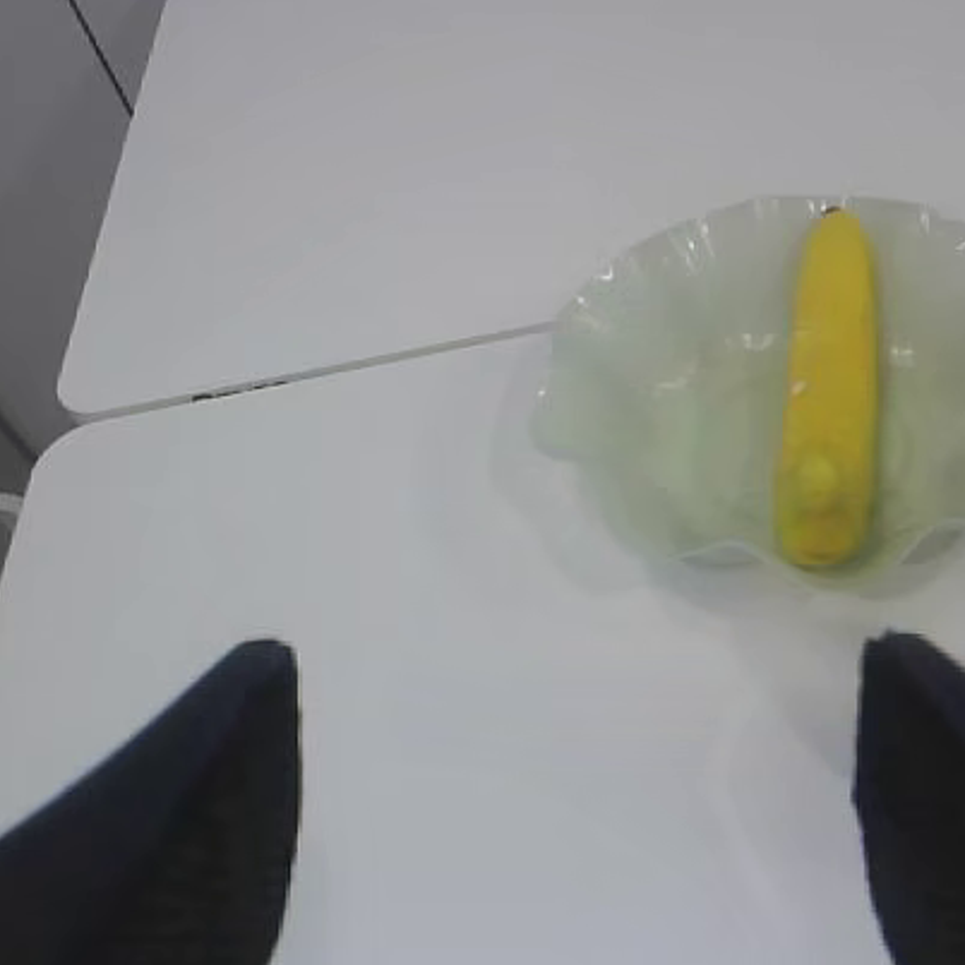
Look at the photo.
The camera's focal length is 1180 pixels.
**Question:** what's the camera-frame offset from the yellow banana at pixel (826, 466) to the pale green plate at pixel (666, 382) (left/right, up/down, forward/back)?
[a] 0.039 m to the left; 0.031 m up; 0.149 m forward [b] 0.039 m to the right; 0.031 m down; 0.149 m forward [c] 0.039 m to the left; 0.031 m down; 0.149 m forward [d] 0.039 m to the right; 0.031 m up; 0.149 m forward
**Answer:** a

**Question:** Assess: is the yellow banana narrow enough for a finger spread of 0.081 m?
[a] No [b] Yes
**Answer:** b

